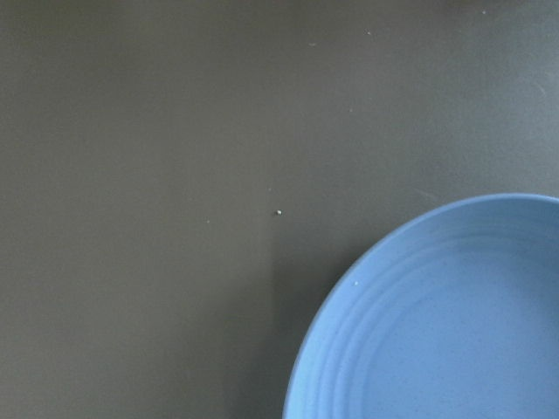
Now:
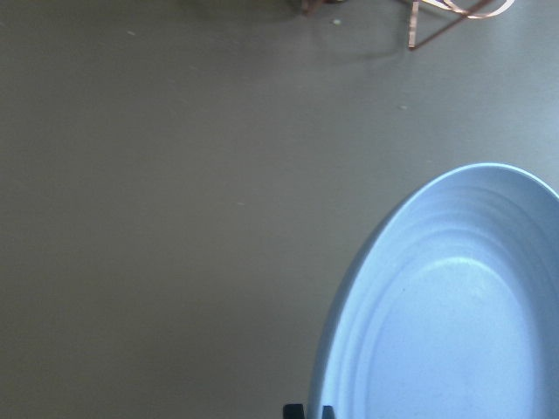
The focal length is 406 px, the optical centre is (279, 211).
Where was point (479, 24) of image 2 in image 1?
out of view
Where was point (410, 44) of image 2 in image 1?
out of view
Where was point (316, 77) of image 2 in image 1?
out of view
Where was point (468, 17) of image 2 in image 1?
out of view
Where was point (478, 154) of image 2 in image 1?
out of view
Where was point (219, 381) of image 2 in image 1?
out of view
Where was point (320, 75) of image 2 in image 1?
out of view
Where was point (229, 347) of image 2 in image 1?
out of view
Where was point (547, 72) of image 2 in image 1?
out of view
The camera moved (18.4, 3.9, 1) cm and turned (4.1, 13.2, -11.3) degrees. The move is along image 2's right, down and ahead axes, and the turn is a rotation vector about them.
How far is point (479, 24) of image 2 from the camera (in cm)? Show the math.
Match in image 1: out of view, so can't triangulate
Depth ≈ 35.7 cm
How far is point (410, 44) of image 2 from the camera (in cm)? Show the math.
Match in image 1: out of view, so can't triangulate
Depth ≈ 32.8 cm
